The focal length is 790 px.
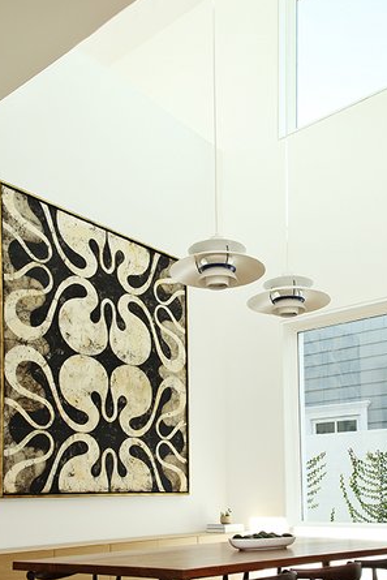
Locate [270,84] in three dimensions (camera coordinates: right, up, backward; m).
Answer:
(0.70, 1.86, -7.25)

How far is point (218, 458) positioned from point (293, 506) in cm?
77

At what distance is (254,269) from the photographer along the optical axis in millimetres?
3794

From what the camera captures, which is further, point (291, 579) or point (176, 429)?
point (176, 429)

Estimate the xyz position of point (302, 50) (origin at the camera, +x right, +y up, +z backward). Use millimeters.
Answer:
(987, 2158, -7236)

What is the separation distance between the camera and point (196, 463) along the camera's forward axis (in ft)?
21.4

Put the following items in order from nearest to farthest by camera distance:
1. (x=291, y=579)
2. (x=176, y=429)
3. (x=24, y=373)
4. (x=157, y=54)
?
1. (x=291, y=579)
2. (x=24, y=373)
3. (x=176, y=429)
4. (x=157, y=54)

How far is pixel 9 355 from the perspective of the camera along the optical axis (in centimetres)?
495

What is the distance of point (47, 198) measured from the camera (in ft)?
18.1

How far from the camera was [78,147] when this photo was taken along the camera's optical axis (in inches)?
232

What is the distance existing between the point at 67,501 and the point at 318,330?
2586mm

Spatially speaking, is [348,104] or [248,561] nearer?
[248,561]

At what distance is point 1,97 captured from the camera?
10.4ft

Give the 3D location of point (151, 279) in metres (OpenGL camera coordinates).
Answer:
(-0.33, 0.08, -6.24)

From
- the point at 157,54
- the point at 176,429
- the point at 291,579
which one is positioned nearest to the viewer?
the point at 291,579

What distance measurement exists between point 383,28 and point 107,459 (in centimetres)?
415

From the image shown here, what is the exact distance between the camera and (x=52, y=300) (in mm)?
5312

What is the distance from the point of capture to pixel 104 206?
6023mm

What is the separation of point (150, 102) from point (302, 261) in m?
1.84

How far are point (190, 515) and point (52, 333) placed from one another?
6.84 feet

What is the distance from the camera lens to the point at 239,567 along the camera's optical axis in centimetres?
319

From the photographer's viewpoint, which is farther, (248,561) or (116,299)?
(116,299)

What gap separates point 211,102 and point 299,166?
140 centimetres
